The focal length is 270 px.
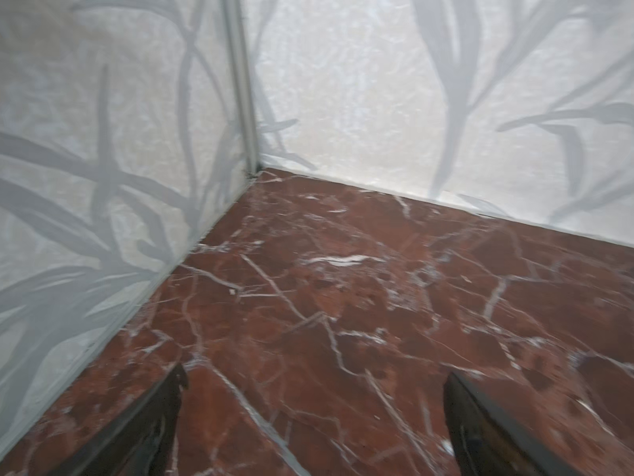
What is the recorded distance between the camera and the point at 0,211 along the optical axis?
24.2cm

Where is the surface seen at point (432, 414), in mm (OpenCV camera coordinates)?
(112, 161, 264)

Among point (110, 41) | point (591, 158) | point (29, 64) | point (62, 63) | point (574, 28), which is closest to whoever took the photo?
point (29, 64)

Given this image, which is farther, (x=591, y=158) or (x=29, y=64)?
(x=591, y=158)

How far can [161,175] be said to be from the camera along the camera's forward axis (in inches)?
15.77

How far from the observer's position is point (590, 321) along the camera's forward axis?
0.339m

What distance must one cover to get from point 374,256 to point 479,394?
0.322 m

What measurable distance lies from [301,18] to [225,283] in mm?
405

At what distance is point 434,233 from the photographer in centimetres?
44.4

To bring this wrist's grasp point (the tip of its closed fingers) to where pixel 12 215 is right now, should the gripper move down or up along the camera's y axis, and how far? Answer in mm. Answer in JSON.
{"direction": "up", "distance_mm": 71}

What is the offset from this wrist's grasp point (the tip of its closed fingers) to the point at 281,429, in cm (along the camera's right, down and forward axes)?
(-3.1, 11.8, 15.8)

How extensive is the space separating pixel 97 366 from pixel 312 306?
24.3cm

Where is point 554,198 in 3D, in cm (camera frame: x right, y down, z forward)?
(40.8, -6.3, 46.6)

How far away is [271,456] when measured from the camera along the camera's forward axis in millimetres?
238

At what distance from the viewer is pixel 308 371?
0.289 meters

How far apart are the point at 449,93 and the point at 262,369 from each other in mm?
459

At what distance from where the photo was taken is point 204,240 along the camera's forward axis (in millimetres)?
419

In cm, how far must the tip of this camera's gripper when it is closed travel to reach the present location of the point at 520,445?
5.9

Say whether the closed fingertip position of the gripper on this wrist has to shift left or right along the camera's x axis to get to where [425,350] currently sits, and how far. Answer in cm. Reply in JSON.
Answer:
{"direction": "right", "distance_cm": 12.6}

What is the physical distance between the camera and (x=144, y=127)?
1.174 ft

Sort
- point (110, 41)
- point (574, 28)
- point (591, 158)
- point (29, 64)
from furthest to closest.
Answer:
point (591, 158)
point (574, 28)
point (110, 41)
point (29, 64)

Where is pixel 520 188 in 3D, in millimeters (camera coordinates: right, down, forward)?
(357, -81, 476)

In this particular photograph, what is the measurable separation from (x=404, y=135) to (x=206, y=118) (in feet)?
1.155

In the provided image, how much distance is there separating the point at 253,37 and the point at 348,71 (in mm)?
177

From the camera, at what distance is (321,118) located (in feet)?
1.691

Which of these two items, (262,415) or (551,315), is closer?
(262,415)

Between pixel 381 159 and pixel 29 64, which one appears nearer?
pixel 29 64
